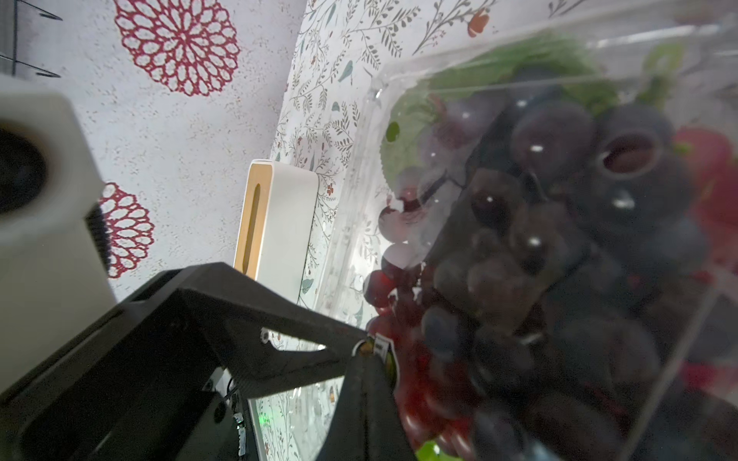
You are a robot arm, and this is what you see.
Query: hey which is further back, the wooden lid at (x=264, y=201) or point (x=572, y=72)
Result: The wooden lid at (x=264, y=201)
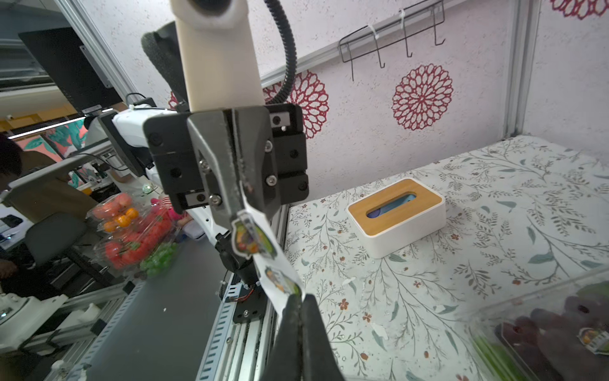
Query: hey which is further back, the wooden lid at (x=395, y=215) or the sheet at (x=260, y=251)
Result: The wooden lid
